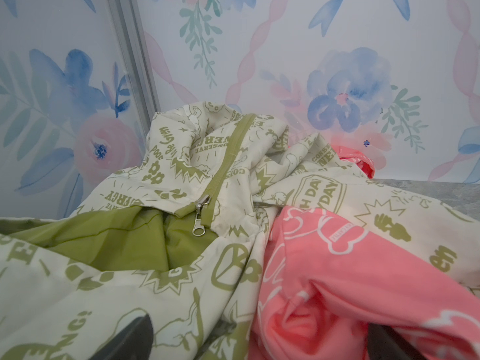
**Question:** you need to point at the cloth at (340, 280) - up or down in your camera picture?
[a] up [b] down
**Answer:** [a]

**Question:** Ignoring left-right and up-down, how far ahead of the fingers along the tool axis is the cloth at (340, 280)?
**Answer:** 0.9 cm

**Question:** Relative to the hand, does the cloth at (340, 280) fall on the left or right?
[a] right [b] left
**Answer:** [a]

